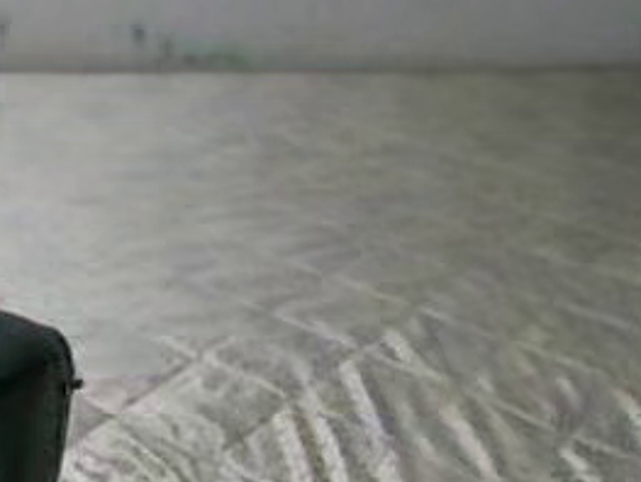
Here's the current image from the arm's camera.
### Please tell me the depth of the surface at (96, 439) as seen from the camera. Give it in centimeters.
71.7 cm

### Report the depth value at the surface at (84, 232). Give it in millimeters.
990 mm

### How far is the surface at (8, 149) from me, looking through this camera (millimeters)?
1157 mm

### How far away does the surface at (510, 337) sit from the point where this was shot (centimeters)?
87.8 cm

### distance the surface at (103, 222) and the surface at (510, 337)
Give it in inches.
16.7 in

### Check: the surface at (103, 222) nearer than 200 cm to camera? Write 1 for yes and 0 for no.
1

